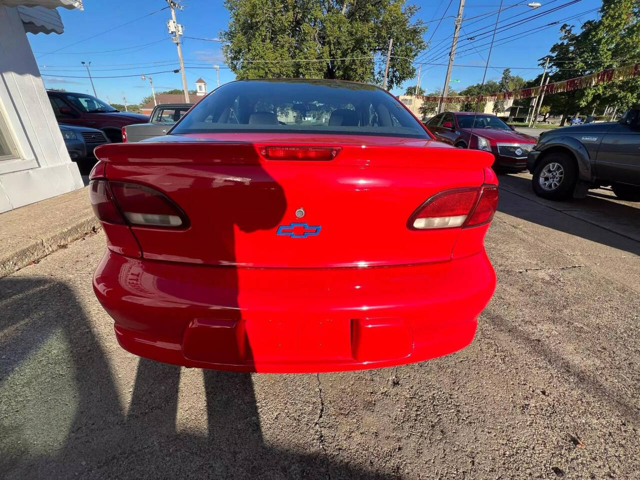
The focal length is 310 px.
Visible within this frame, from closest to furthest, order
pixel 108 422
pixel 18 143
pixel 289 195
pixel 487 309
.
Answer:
1. pixel 289 195
2. pixel 108 422
3. pixel 487 309
4. pixel 18 143

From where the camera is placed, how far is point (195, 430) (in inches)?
56.4

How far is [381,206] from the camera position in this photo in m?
1.15

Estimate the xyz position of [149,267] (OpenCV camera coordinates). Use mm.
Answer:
(-684, 109, 1235)

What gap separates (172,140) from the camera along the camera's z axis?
130 cm

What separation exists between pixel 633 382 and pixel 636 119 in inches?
163

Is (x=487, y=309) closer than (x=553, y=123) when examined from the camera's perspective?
Yes

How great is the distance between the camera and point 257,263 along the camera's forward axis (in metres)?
1.19

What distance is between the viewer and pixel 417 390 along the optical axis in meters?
1.69

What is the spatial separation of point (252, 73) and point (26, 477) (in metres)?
27.3

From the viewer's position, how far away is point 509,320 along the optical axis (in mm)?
2273

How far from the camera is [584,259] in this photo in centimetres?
329

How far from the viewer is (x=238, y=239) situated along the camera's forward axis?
3.80ft

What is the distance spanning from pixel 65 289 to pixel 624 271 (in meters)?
5.13

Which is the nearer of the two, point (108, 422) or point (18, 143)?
point (108, 422)

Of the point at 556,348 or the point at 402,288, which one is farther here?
the point at 556,348

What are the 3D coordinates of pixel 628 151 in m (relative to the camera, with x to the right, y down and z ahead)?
(4.12, -1.18, 4.11)

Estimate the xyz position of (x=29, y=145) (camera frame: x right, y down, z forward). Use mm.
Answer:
(-4058, -1322, 4301)

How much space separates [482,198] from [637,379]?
1636 mm

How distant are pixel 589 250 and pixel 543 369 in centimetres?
248

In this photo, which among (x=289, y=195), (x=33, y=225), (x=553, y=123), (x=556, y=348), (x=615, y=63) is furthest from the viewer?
(x=553, y=123)

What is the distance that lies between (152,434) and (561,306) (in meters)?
2.92

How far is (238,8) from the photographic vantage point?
24.6 meters
